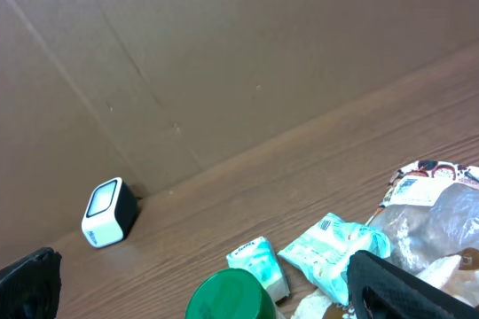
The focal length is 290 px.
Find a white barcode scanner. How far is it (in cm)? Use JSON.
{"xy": [107, 213], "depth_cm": 56.4}
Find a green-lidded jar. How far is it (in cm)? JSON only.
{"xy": [231, 297], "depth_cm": 21.6}
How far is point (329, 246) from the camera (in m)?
0.272
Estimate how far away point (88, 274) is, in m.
0.533
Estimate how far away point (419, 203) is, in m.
0.248
